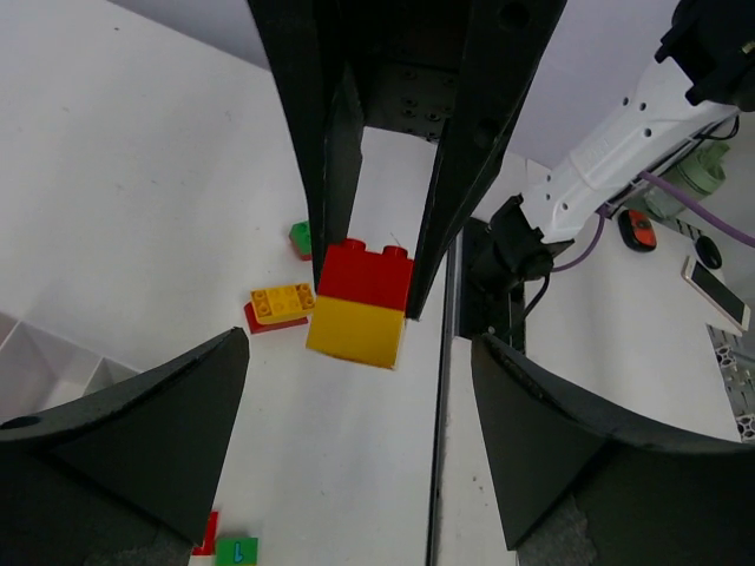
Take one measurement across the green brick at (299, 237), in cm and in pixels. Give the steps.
True size: about 3.6 cm
Opposite edges: (298, 223), (302, 255)
Size in the image = sqrt((302 - 298)^2 + (255 - 223)^2) = 32 px
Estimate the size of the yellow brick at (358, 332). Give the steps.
True size: about 3.1 cm
Opposite edges: (310, 323), (398, 340)
Size in the image = sqrt((398 - 310)^2 + (340 - 323)^2) = 90 px
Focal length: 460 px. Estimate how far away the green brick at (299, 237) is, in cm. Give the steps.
Depth = focal length * true size / size in the image = 460 * 3.6 / 32 = 51.8 cm
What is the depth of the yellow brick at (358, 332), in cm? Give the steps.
Depth = focal length * true size / size in the image = 460 * 3.1 / 90 = 15.8 cm
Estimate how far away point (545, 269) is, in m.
0.519
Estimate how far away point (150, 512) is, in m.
0.088
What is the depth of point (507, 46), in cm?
11.3
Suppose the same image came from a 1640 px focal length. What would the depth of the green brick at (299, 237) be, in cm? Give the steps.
Depth = focal length * true size / size in the image = 1640 * 3.6 / 32 = 184.5 cm
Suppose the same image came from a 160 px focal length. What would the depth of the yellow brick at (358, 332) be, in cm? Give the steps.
Depth = focal length * true size / size in the image = 160 * 3.1 / 90 = 5.5 cm
